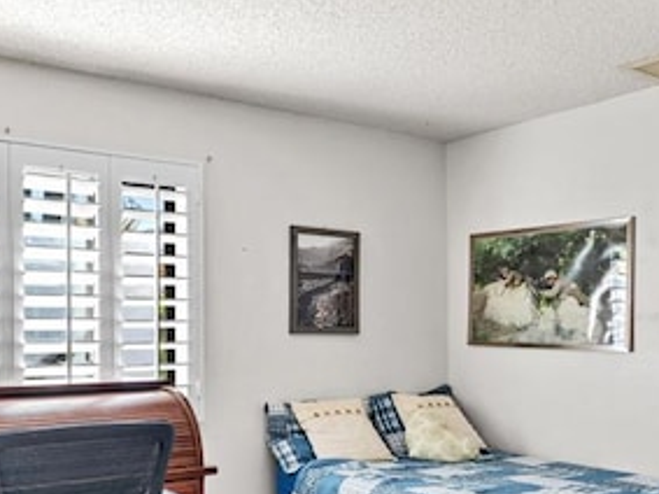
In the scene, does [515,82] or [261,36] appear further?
[515,82]

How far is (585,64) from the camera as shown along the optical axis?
367 cm

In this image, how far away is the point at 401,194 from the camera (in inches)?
187

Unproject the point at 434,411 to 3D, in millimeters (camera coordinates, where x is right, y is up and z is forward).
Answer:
(609, -985, 4326)

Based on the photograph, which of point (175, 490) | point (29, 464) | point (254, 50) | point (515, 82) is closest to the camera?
point (29, 464)

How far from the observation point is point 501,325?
4.56m

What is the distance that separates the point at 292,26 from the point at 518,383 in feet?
8.28

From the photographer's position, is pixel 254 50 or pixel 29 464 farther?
pixel 254 50

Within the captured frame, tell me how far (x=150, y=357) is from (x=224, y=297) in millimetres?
573

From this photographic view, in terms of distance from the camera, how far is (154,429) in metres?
1.99

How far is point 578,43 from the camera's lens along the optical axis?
341cm

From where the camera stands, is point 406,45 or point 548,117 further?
point 548,117

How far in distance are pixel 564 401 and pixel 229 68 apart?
2564mm

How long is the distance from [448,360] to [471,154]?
132cm

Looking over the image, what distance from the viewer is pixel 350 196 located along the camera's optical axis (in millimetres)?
4468

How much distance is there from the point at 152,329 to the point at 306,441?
3.49 ft

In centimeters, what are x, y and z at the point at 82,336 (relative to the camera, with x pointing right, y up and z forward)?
(-113, -41, 317)

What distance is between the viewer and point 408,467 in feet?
12.1

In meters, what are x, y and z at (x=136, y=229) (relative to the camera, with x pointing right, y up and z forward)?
(-0.94, 0.08, 3.45)

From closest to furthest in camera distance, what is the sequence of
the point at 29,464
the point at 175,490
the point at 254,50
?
the point at 29,464 < the point at 175,490 < the point at 254,50

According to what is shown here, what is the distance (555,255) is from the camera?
4.33 meters

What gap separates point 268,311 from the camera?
157 inches

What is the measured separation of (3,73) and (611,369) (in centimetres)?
336
